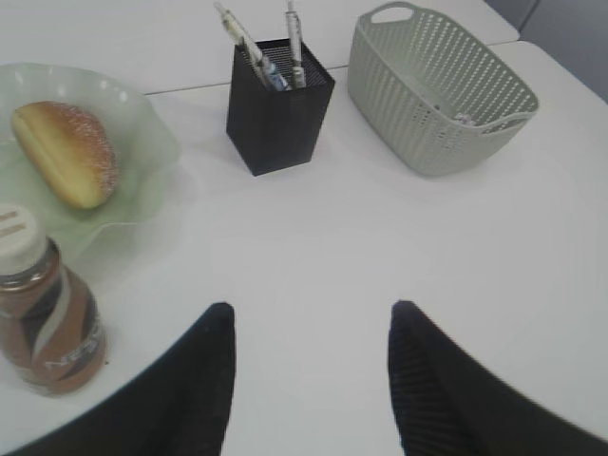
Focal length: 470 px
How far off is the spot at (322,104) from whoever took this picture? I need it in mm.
About 445 mm
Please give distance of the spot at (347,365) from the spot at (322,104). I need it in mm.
About 237 mm
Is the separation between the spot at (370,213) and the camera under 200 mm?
Nope
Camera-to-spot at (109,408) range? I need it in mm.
About 73 mm
